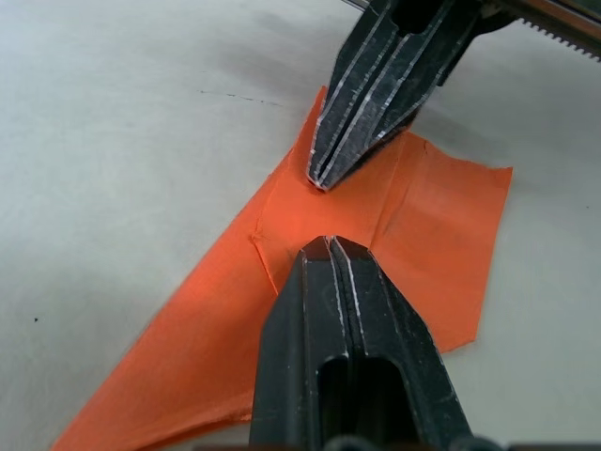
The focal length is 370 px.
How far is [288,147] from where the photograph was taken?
12.6 cm

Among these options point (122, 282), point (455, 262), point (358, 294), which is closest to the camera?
point (358, 294)

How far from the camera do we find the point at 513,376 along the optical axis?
3.66 inches

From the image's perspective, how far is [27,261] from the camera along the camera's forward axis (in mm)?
90

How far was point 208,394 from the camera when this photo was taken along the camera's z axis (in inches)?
3.11

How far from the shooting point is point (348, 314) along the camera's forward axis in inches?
2.56

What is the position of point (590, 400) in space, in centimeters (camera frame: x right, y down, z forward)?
(7.3, 4.5, 9.2)

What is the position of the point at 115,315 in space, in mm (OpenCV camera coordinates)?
(-44, 21, 86)

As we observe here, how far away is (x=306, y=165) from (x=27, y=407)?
9.4 centimetres

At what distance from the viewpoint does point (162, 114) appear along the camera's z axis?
0.417ft

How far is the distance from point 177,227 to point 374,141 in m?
0.064

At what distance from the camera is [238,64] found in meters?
0.148

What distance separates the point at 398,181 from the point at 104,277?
0.306ft

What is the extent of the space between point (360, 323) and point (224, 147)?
0.268 feet

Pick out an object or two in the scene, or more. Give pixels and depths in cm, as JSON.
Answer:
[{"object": "point", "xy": [114, 405], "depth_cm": 7.5}]

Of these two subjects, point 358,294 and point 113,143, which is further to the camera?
point 113,143

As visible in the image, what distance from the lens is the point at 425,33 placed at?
107 mm

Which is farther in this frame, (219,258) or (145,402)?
(219,258)
